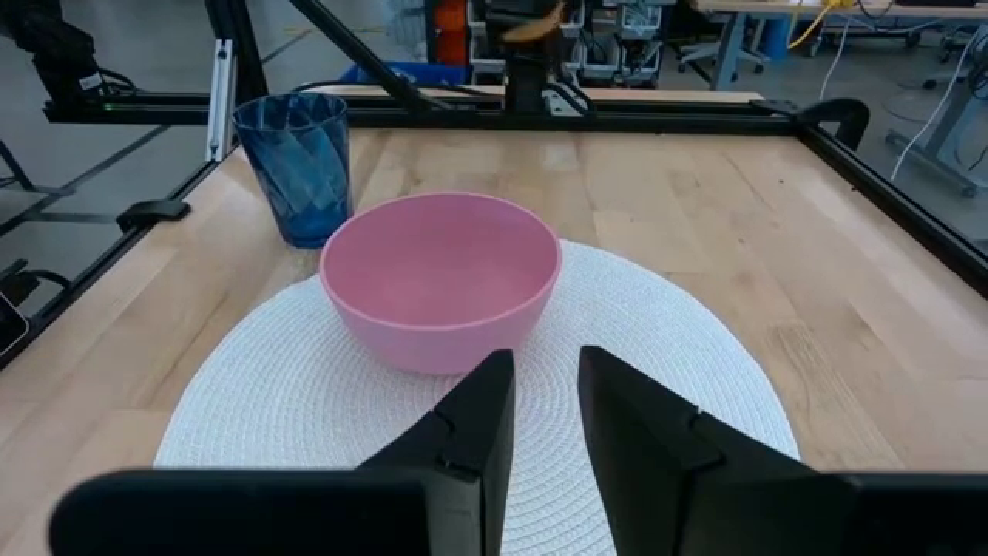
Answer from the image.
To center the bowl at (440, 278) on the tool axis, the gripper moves 5.4 centimetres left and 7.9 centimetres down.
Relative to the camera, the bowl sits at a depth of 38.8 centimetres.
